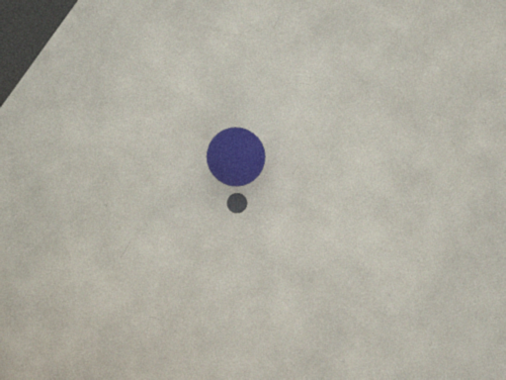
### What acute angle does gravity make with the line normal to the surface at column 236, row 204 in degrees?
0°

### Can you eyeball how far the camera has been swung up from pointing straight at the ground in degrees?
4°

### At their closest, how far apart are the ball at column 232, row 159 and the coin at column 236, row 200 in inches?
0.6 inches

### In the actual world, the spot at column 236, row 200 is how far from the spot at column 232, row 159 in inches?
2.9 inches

